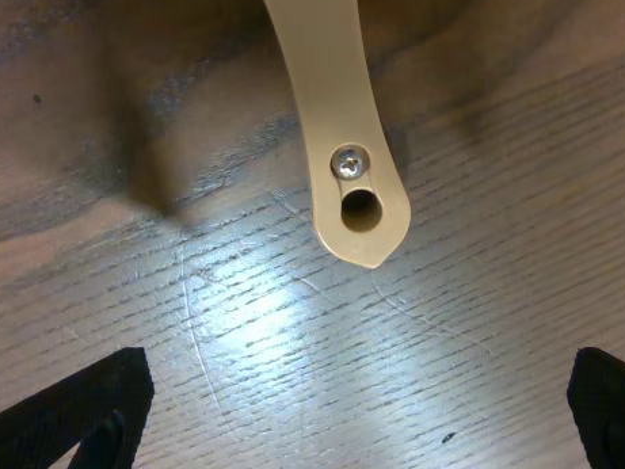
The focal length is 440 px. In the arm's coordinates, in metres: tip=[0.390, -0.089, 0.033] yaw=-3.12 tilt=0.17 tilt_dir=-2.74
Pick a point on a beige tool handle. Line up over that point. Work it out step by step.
Beige tool handle: pixel (362, 212)
Going straight down, the gripper lands at: (334, 285)
Gap right in the picture ≈ 0.007 m
Gap up in the picture ≈ 0.028 m
Picture right, in the arm's axes = (cos(yaw), sin(yaw)) = (cos(-3.12), sin(-3.12)) = (-1.000, -0.022)
Picture up, in the arm's axes = (-sin(yaw), cos(yaw)) = (0.022, -1.000)
Move = gap right × picture right + gap up × picture up = 0.007 × (-1.000, -0.022) + 0.028 × (0.022, -1.000) = (-0.006, -0.028) m
Target = tip + move = (0.390, -0.089) + (-0.006, -0.028) = (0.384, -0.117) m
Length of the move = √((-0.006)² + (-0.028)²) = 0.029 m
Lined up before moving (within 0.02 m)? 0.029 ≥ 0.02, so no
